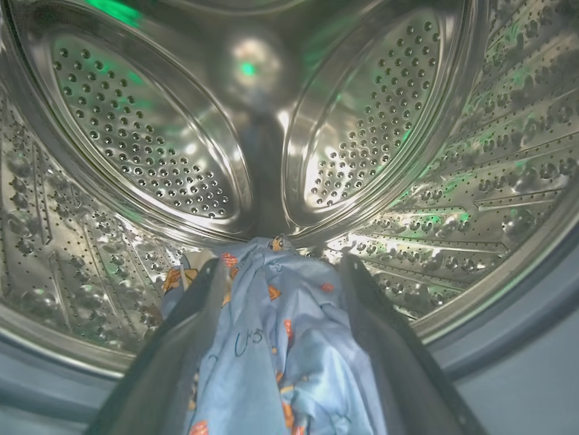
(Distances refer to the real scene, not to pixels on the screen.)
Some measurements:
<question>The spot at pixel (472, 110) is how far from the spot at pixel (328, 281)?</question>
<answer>27.4 centimetres</answer>
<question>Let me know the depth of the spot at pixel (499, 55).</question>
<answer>30.9 centimetres</answer>
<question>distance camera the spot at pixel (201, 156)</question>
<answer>39.6 centimetres</answer>
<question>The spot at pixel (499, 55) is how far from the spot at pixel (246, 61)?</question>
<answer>27.0 centimetres</answer>
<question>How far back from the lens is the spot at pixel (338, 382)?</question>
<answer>14.9 centimetres</answer>
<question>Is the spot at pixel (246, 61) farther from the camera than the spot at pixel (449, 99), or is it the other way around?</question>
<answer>the spot at pixel (449, 99)</answer>
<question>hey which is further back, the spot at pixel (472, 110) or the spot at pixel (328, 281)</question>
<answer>the spot at pixel (472, 110)</answer>
